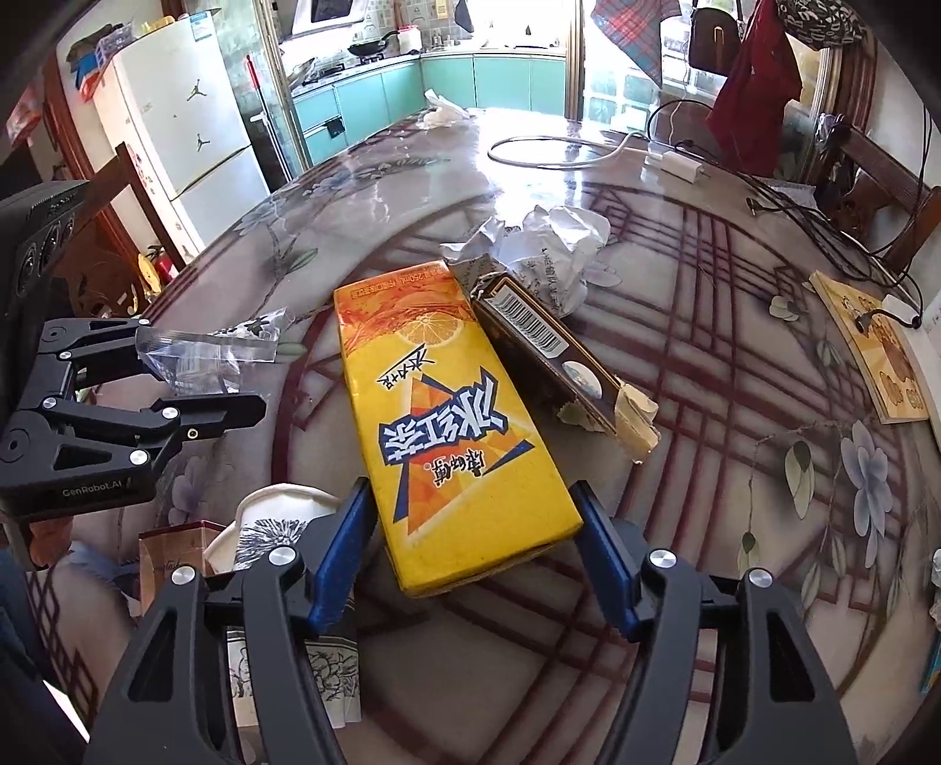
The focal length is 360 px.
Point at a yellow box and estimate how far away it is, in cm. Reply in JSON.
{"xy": [471, 498], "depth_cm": 10.0}
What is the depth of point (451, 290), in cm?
15.0
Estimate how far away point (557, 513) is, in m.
0.097
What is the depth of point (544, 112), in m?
1.825
